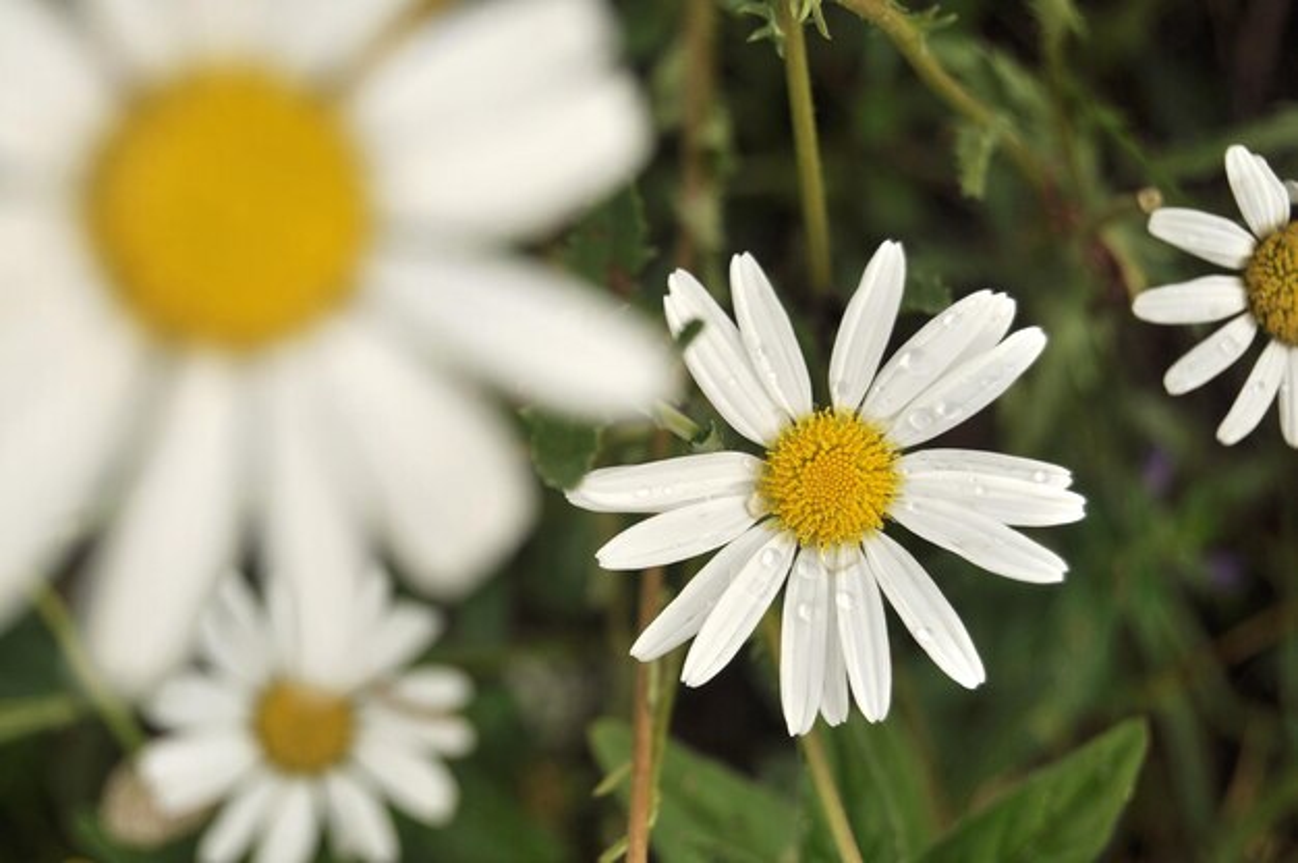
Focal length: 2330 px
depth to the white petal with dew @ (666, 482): 22.2 centimeters
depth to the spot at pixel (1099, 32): 32.7 centimeters
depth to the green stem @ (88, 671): 27.1 centimeters
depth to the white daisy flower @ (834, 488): 22.8 centimeters
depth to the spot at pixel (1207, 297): 23.9 centimeters
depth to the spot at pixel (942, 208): 34.4 centimeters
